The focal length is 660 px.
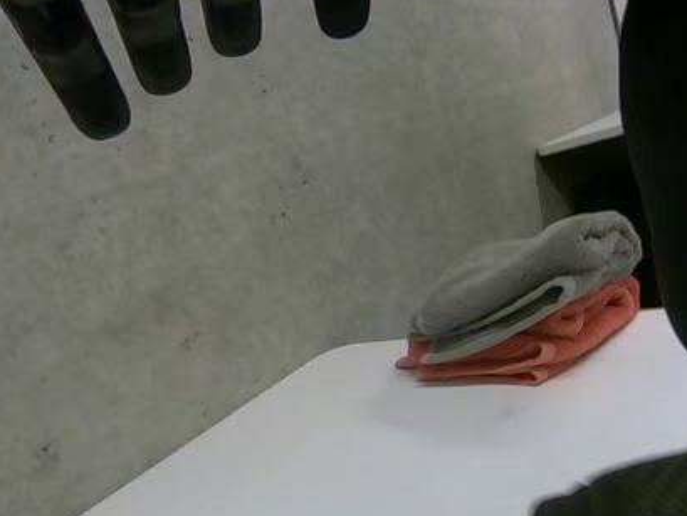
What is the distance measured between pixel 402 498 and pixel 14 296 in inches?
16.71

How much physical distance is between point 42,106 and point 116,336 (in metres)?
0.254

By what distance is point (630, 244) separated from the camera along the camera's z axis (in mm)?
616

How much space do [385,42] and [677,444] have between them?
97.0 centimetres

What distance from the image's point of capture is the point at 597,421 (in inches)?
19.73

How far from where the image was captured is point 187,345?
79.5cm

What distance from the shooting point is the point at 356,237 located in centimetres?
108.3

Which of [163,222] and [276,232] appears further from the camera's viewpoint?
[276,232]

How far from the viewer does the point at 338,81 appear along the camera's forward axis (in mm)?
1108

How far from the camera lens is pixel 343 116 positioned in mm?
1103

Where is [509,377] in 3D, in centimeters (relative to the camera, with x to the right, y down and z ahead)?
(15.9, 11.4, 62.3)

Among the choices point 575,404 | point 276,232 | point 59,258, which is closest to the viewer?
point 575,404

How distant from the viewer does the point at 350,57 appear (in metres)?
1.144

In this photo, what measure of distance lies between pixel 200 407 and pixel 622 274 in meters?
0.500

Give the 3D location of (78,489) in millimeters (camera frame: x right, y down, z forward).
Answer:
(-269, 235, 663)

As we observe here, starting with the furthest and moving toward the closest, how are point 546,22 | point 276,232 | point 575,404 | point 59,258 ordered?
1. point 546,22
2. point 276,232
3. point 59,258
4. point 575,404

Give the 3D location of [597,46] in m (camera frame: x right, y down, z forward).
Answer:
(0.893, -0.744, 2.317)

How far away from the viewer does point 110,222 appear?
741 millimetres

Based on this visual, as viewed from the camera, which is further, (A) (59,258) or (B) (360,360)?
(B) (360,360)

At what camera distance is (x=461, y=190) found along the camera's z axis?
138.5cm

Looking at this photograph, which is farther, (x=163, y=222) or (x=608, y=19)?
(x=608, y=19)

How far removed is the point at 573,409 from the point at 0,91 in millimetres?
620

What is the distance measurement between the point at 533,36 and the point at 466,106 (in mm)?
529
